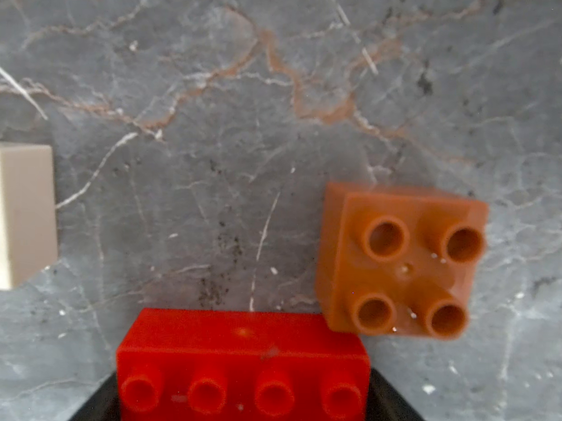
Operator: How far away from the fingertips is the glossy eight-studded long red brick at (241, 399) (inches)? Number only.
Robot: 0.7
